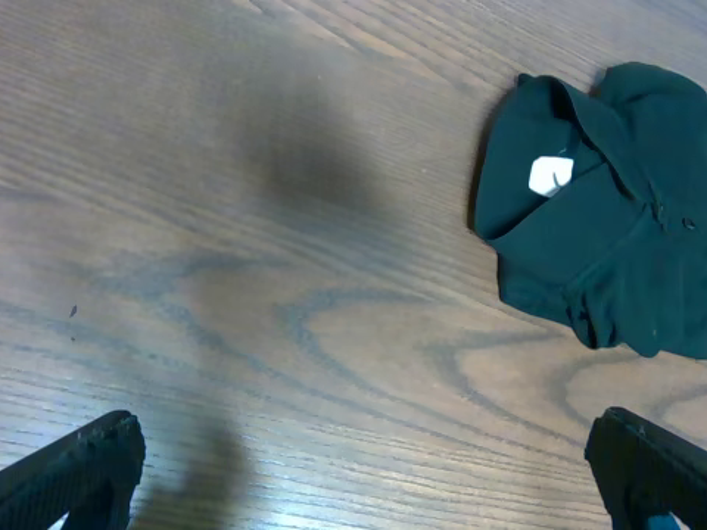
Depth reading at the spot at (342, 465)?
30.2 centimeters
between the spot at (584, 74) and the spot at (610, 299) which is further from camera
The spot at (584, 74)
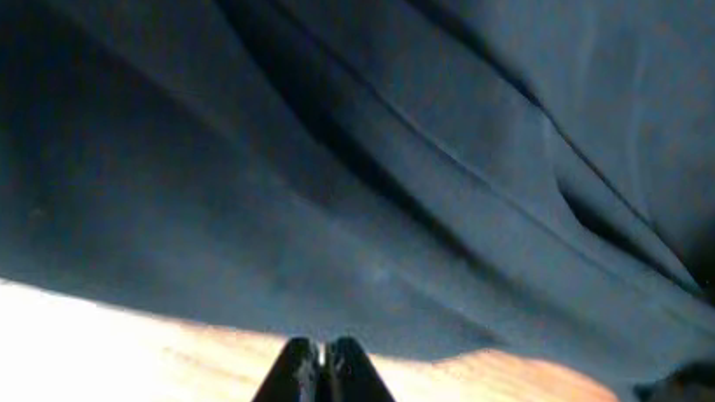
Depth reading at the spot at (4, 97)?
10.1 centimeters
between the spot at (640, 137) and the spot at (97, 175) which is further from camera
The spot at (640, 137)
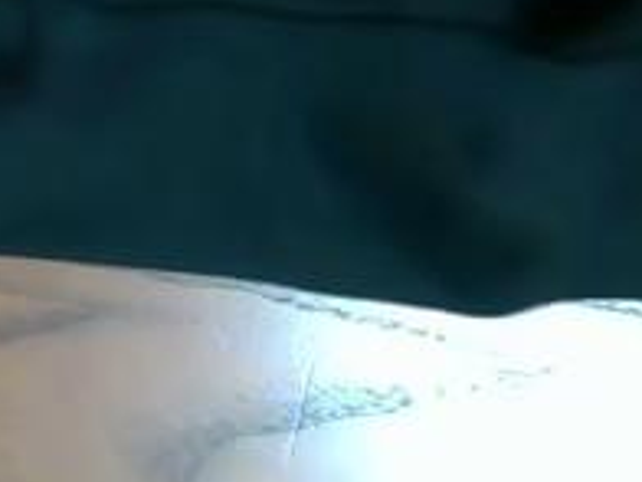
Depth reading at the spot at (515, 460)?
23.8 centimeters
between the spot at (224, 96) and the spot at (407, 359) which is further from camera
The spot at (407, 359)
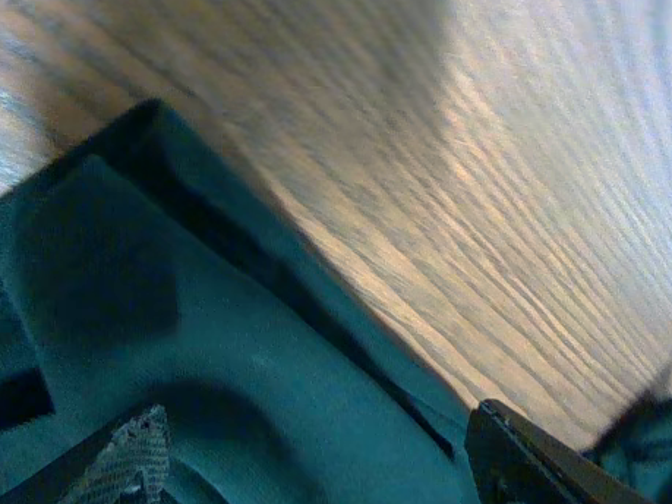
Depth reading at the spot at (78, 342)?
12.2 centimeters
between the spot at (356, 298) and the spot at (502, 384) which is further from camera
The spot at (502, 384)
